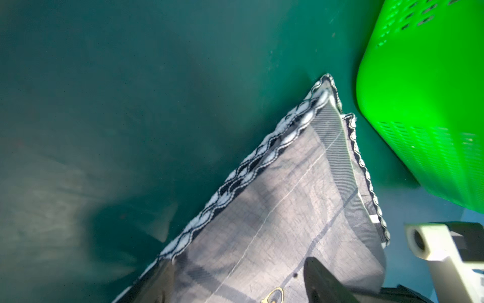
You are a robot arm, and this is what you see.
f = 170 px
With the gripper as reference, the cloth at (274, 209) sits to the right.
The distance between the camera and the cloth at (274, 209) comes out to 115 mm.
